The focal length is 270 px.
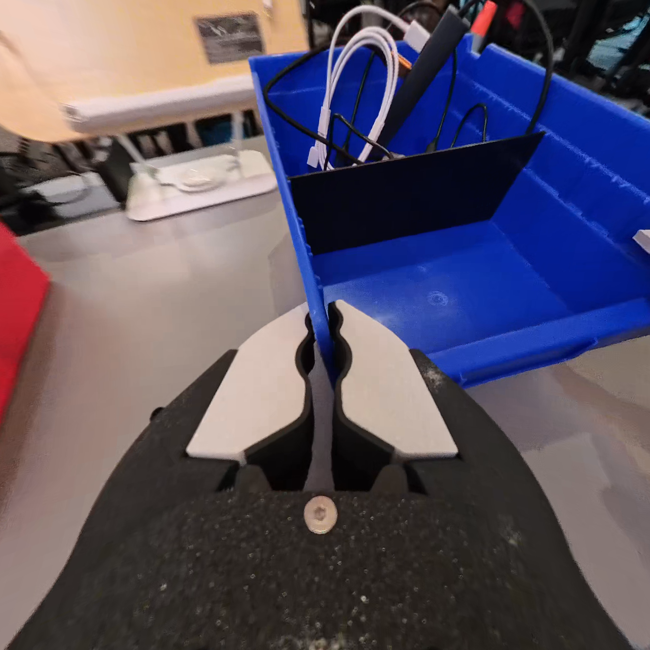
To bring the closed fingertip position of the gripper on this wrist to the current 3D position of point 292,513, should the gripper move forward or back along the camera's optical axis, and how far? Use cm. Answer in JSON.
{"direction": "back", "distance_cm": 9.4}

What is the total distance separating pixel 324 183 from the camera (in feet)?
0.634

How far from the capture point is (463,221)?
0.257 m

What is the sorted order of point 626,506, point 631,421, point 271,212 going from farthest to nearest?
point 271,212
point 631,421
point 626,506

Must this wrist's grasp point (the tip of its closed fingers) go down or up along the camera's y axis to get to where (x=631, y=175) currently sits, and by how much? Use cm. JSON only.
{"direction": "up", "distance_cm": 7.8}

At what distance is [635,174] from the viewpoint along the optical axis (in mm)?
160

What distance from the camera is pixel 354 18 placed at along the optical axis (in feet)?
10.789

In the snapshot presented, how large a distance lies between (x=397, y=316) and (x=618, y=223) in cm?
14.5

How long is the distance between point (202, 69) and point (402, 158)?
0.917 ft

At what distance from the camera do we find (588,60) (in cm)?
278.3

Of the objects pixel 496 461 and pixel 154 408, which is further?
pixel 154 408

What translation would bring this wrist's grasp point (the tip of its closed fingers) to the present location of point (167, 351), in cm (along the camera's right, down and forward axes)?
(-14.5, 3.4, 11.1)

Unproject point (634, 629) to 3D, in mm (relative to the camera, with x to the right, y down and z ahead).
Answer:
(154, 152, 136)

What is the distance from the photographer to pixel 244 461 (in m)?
0.062

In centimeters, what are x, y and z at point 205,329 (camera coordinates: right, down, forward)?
(-11.7, 0.5, 26.7)

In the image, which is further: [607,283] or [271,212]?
[271,212]

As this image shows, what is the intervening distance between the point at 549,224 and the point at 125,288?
41.4cm

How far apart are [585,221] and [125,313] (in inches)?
15.97

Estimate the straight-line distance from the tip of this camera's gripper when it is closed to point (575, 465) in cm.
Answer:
19.9

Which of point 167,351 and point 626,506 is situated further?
point 167,351

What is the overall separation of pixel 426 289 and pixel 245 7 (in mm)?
371

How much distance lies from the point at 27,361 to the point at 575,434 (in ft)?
1.511

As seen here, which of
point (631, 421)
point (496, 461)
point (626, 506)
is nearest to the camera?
point (496, 461)

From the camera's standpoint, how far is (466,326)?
207 millimetres

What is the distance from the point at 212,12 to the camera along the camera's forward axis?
29.3 centimetres

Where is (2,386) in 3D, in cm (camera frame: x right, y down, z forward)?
(-26.8, 5.1, 22.6)

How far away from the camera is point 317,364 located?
23.7cm
